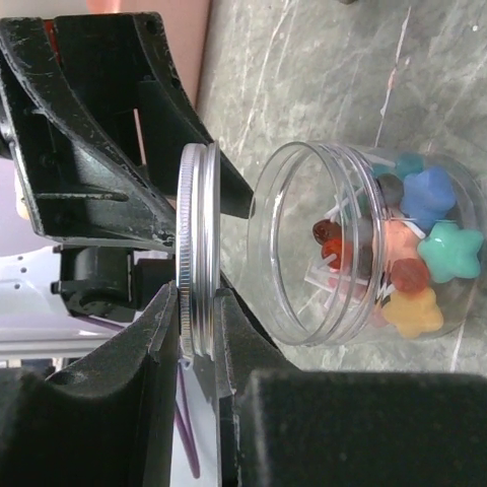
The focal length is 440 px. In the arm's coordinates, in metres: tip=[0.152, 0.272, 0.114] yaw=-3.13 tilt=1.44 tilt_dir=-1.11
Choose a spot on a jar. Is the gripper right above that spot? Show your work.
Jar: pixel (367, 232)
Going straight down, the gripper lands at: (378, 302)
Error right in the picture ≈ 0.013 m (as if seen from straight overhead; perspective puts the point's pixel left of the landing spot)
Error up in the picture ≈ 0.023 m
Picture right, in the arm's axes = (cos(yaw), sin(yaw)) = (cos(-3.13), sin(-3.13)) = (-1.000, -0.012)
Picture up, in the arm's axes = (-sin(yaw), cos(yaw)) = (0.012, -1.000)
Move = error right × picture right + error up × picture up = 0.013 × (-1.000, -0.012) + 0.023 × (0.012, -1.000) = (-0.013, -0.023) m
Target = tip + move = (0.152, 0.272) + (-0.013, -0.023) = (0.139, 0.249) m
Length of the move = √((-0.013)² + (-0.023)²) = 0.026 m
Lined up (within 0.02 m)? 0.026 ≥ 0.02, so no
